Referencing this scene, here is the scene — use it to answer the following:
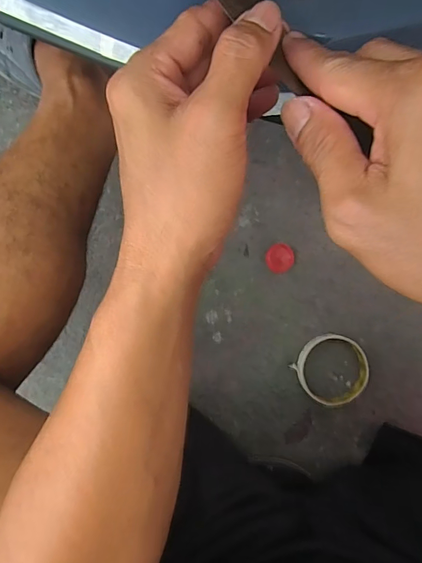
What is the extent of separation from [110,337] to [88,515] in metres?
0.088

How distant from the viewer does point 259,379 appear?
491mm

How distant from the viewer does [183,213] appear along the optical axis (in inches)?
6.60

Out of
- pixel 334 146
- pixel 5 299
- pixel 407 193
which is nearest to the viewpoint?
pixel 407 193

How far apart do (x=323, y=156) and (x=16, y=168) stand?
0.275m

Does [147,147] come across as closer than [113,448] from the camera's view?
Yes

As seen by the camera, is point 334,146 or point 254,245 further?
point 254,245

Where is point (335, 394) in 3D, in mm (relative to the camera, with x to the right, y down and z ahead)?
(153, 139, 486)

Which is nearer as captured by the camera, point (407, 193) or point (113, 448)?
point (407, 193)

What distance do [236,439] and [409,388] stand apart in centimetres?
22.4

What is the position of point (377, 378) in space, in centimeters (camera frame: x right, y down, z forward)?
(20.6, 11.9, 48.7)

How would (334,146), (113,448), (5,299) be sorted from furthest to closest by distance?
(5,299)
(113,448)
(334,146)

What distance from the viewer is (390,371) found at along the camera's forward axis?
48.8cm

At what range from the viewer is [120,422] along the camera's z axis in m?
0.193

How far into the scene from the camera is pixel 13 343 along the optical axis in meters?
0.297

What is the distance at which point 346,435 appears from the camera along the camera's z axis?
0.489m

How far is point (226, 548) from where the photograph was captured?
1.030 feet

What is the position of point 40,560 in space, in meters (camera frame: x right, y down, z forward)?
(-0.081, 0.133, 0.188)

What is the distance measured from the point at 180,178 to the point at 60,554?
18.5 centimetres

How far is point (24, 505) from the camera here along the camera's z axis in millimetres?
196

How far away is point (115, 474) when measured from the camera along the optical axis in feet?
0.635

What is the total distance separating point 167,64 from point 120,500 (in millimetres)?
209
